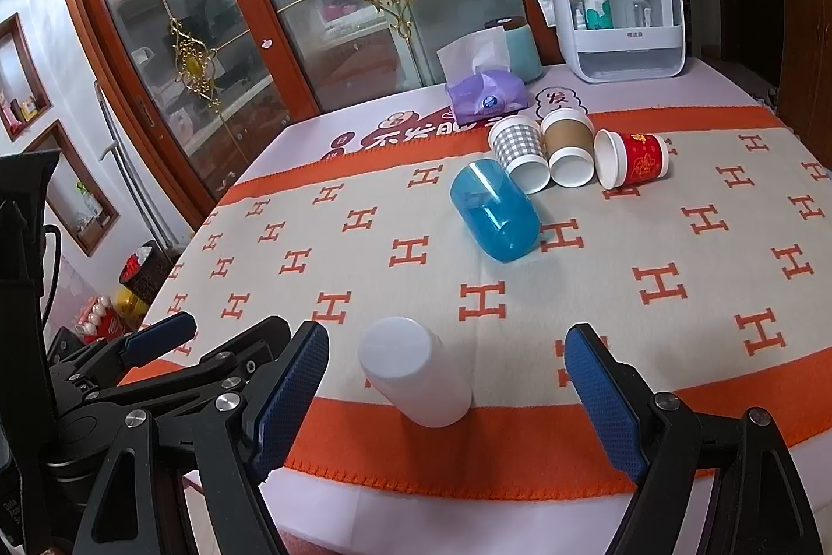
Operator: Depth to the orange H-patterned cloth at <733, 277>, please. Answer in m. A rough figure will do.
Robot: Approximately 0.27 meters.
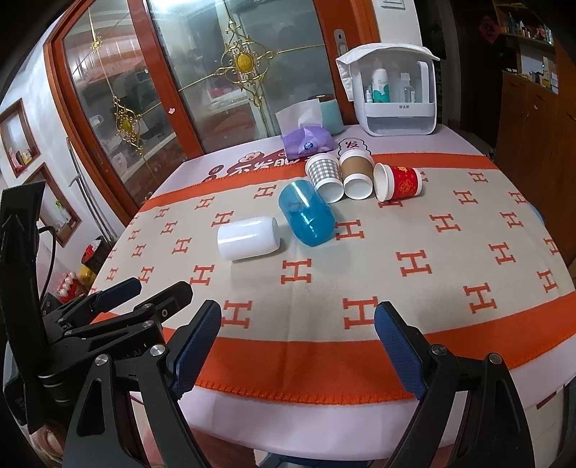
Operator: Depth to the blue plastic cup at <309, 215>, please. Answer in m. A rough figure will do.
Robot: Approximately 0.33 meters.
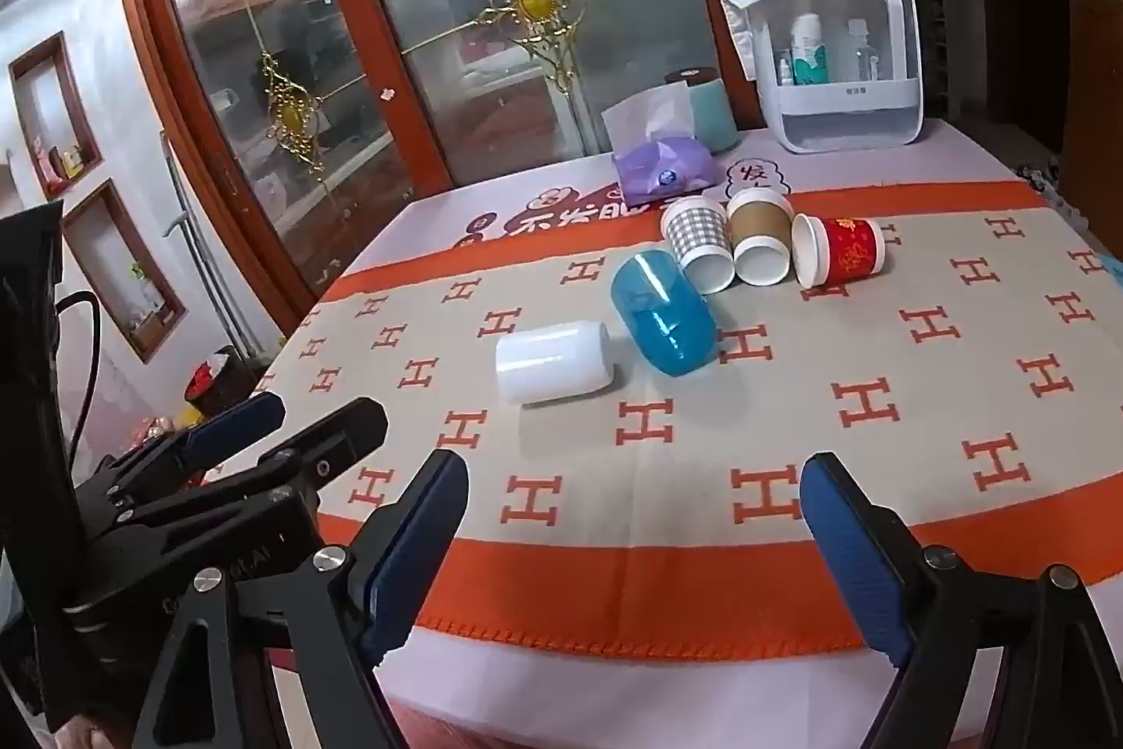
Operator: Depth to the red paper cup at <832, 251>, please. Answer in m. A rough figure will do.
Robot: Approximately 0.41 meters.
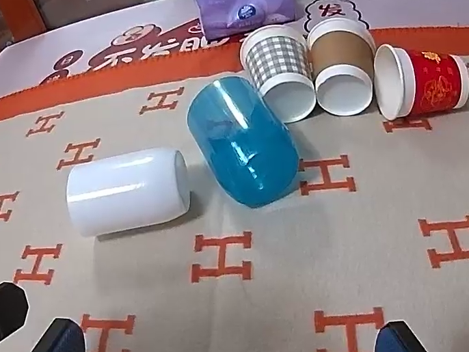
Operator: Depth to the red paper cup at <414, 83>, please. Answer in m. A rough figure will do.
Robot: Approximately 0.33 meters.
